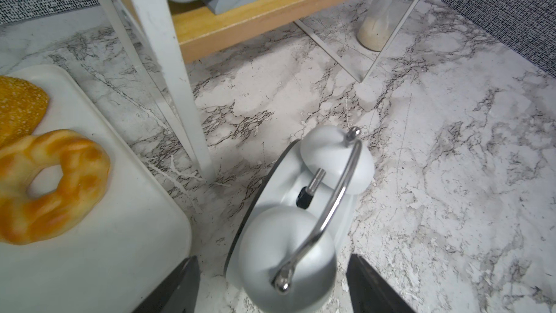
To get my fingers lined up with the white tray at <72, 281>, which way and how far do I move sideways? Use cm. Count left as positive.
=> 16.5
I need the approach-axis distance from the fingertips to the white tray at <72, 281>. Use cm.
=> 4.3
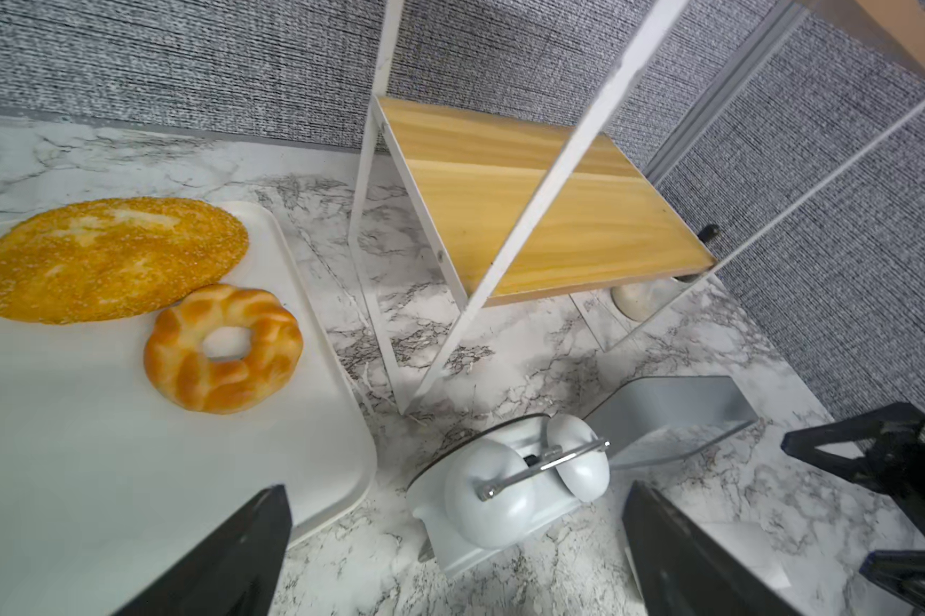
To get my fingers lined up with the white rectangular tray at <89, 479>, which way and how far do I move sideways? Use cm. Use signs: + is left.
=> 22.1
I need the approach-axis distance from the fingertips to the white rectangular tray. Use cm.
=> 8.6
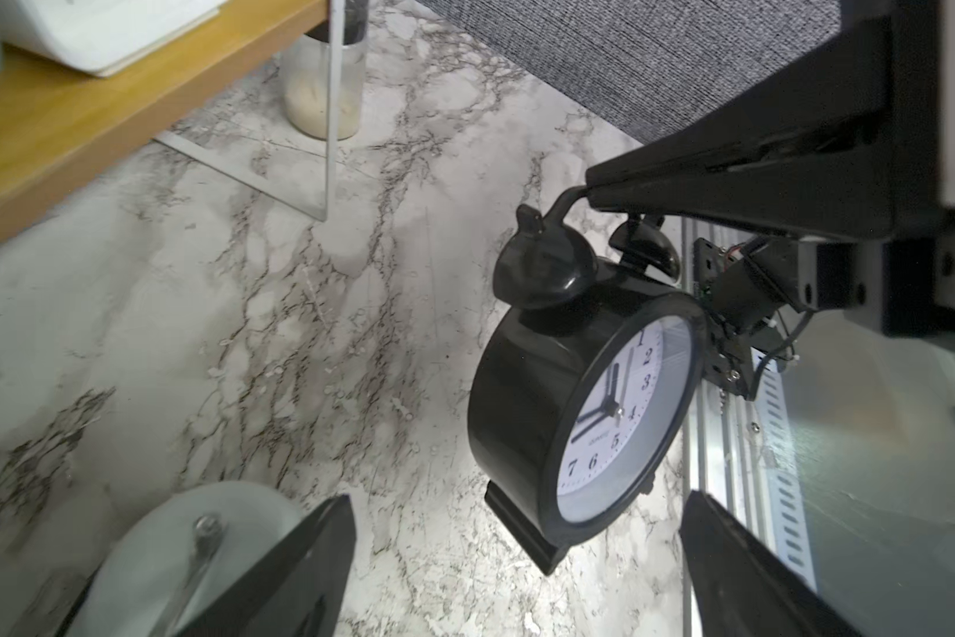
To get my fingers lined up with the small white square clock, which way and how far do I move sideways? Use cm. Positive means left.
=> 11.8
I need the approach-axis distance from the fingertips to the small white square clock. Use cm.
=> 6.9
